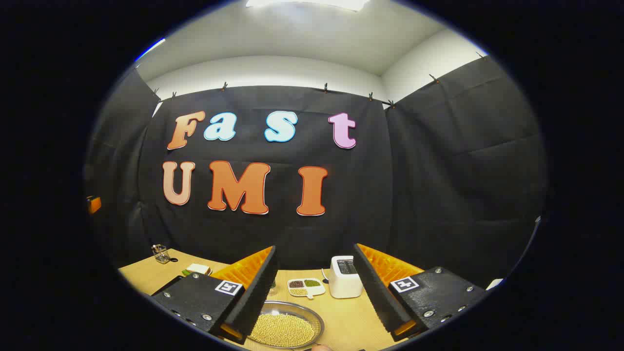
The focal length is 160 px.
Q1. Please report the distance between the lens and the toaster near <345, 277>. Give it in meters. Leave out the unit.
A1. 0.424

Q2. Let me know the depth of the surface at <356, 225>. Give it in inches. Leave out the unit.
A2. 34.2

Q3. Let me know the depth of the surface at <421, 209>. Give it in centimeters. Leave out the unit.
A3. 70.9

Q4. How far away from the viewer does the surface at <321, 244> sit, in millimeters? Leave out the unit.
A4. 821

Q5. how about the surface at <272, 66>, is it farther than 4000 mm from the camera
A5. no

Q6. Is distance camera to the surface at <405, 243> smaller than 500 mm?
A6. no

